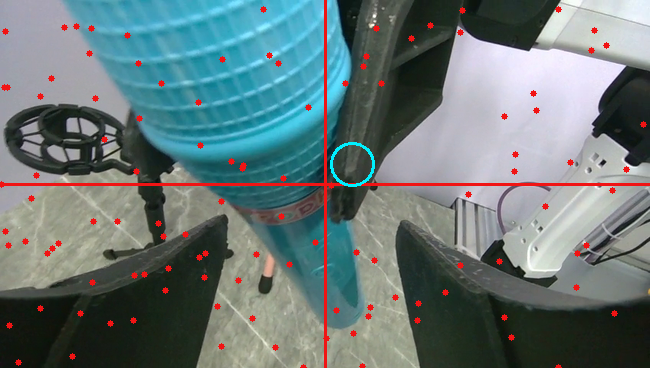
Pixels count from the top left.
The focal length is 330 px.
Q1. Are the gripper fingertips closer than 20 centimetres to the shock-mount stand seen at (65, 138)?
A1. No.

